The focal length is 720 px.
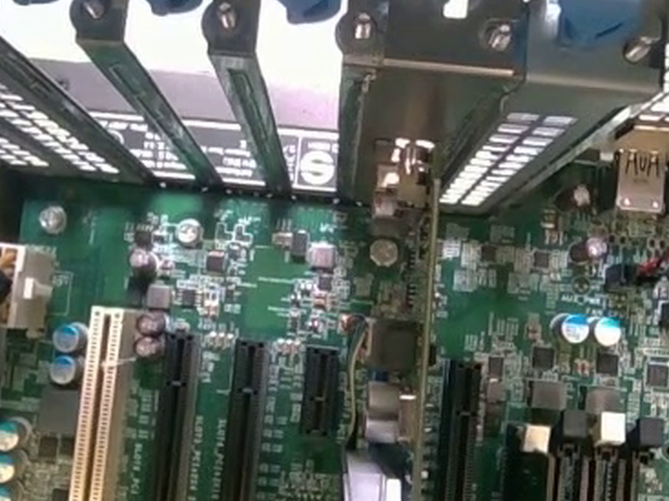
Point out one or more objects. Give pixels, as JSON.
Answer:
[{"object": "gpu", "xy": [420, 306]}]

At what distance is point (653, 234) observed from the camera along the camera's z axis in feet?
0.704

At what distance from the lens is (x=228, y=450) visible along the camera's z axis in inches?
8.11

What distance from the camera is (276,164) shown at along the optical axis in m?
0.185

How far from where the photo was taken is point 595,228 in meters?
0.215

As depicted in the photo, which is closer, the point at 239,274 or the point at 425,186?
the point at 425,186

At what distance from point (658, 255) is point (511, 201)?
5.2 cm

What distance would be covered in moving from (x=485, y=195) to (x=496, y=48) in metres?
0.085

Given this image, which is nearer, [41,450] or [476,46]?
[476,46]

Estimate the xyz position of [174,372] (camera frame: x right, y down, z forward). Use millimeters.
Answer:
(-47, 36, 206)

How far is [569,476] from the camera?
0.202 m

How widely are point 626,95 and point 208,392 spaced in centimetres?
14.4

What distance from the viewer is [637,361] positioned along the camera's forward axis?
21.1cm

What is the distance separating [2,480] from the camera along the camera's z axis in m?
0.199

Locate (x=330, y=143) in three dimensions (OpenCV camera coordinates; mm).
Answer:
(-1, -32, 213)

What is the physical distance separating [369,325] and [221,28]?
11.7 centimetres

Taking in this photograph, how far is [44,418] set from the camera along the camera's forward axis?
20.6 centimetres
